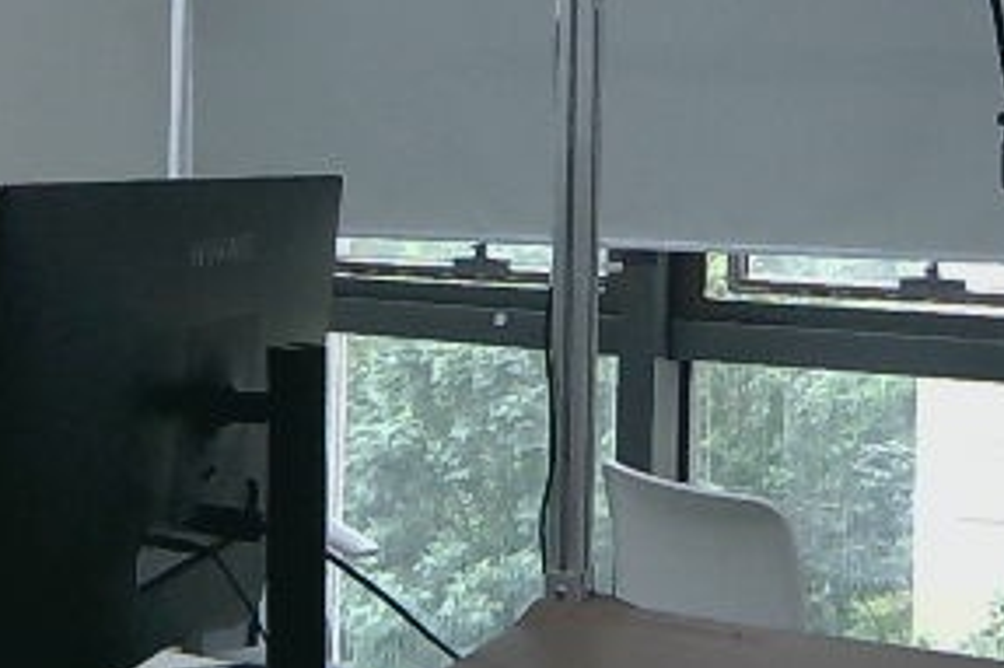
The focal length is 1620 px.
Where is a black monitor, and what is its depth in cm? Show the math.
Pixel: (138, 484)
Edge pixels: (129, 665), (146, 183)
Size in pixels = √((146 - 129)² + (665 - 183)²) = 482 px
True size ≈ 31.4 cm
Depth = focal length · true size / size in pixels = 1620 · 31.4 / 482 = 105.5 cm
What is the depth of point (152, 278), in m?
1.04
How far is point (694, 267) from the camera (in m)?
2.81
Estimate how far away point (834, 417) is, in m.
2.72
